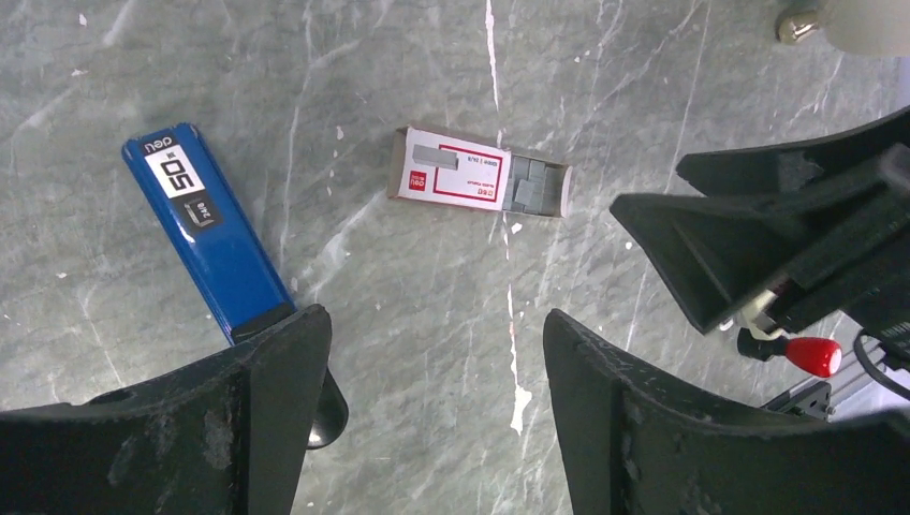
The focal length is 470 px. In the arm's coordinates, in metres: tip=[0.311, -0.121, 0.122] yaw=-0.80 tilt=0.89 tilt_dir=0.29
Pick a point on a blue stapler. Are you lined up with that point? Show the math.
Blue stapler: pixel (169, 158)
Spot straight below the gripper: (335, 266)
Error right in the image ≈ -0.074 m
Error up in the image ≈ 0.051 m
Image right, in the arm's axes = (cos(yaw), sin(yaw)) = (cos(-0.80), sin(-0.80)) = (0.697, -0.717)
Image up, in the arm's axes = (-sin(yaw), cos(yaw)) = (0.717, 0.697)
Move = error right × image right + error up × image up = -0.074 × (0.697, -0.717) + 0.051 × (0.717, 0.697) = (-0.015, 0.089) m
Target = tip + move = (0.311, -0.121) + (-0.015, 0.089) = (0.296, -0.032) m
Length of the move = √((-0.015)² + 0.089²) = 0.090 m
Lined up (within 0.02 m)? 0.090 ≥ 0.02, so no
